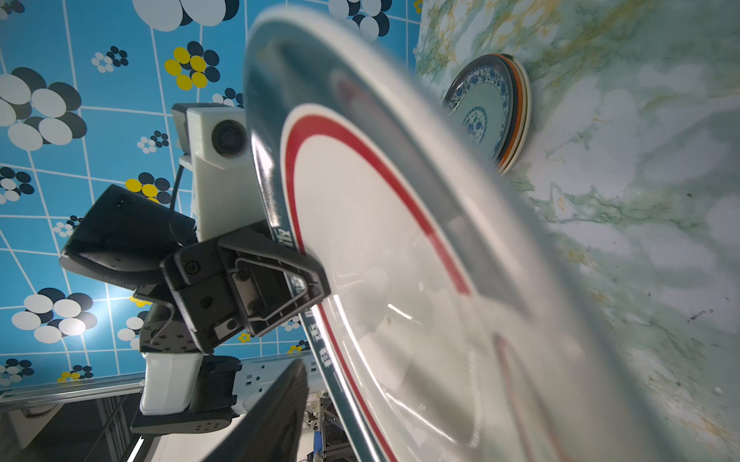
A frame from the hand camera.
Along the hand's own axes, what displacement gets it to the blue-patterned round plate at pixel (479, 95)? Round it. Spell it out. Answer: Eleven centimetres to the right; eight centimetres up; twenty-eight centimetres forward.
